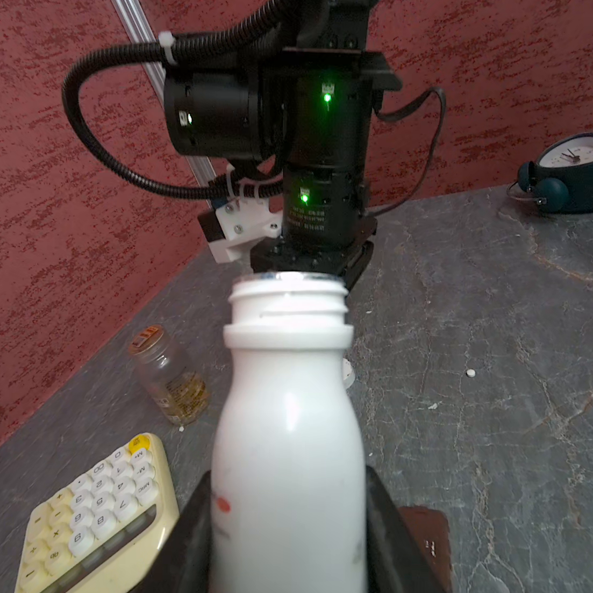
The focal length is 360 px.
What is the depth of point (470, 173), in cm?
60.7
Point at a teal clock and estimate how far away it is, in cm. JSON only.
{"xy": [576, 180], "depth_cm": 39.4}
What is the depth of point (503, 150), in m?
0.569
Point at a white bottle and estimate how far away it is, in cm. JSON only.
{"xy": [289, 473], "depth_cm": 6.7}
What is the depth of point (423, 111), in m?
0.584
